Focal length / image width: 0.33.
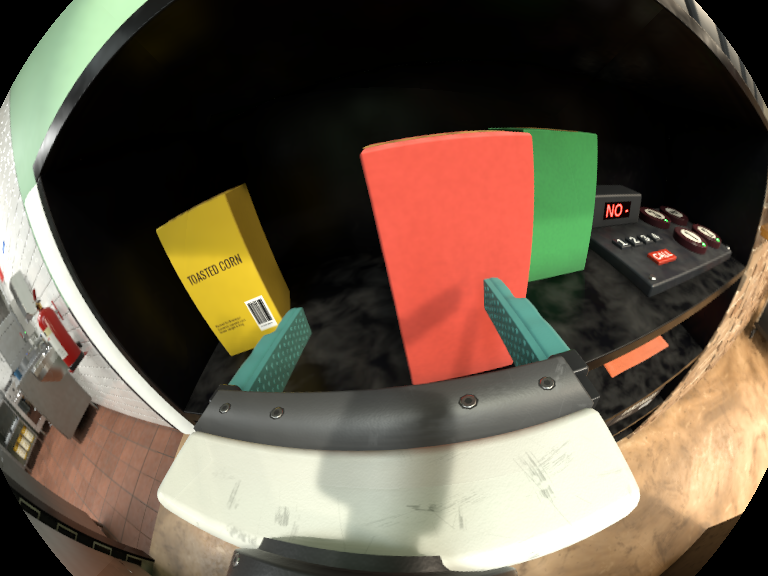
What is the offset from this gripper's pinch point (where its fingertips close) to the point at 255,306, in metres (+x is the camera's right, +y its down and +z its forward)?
(-0.164, 0.011, 0.136)

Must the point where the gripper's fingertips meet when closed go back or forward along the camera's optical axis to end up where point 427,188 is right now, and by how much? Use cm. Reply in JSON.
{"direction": "back", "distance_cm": 2.2}

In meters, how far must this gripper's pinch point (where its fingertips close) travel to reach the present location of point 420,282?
0.03

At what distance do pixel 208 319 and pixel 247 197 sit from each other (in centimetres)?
17.5

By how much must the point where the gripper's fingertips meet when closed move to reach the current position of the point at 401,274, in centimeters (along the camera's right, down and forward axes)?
(0.6, -2.1, 0.8)

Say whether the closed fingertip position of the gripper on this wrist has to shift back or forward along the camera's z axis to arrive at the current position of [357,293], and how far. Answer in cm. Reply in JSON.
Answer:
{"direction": "forward", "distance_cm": 22.6}

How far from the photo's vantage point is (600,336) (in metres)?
0.21

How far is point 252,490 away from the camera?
0.04 meters

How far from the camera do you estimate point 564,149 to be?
8.35 inches

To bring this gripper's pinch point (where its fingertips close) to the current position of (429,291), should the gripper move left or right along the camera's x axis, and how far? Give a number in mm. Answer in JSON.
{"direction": "right", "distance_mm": 25}

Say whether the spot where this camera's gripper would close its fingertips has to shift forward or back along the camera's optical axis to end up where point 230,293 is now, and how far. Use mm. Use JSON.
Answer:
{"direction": "forward", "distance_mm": 117}

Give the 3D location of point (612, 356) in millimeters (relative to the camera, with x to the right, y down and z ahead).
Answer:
(249, 75, 192)

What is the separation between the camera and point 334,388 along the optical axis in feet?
0.80

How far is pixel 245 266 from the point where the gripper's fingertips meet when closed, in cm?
20.0

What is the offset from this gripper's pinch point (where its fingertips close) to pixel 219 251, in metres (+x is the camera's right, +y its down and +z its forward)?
(-0.188, -0.053, 0.090)

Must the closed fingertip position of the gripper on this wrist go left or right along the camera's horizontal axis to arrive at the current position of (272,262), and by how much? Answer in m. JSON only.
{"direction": "left", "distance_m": 0.174}

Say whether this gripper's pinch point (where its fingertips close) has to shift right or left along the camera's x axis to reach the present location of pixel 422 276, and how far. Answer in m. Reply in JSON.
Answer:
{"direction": "right", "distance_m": 0.019}

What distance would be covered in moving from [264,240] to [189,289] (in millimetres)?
138

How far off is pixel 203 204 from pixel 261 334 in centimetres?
18.0

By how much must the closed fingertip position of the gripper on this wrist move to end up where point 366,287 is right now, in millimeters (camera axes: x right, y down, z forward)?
(-31, -13, 234)
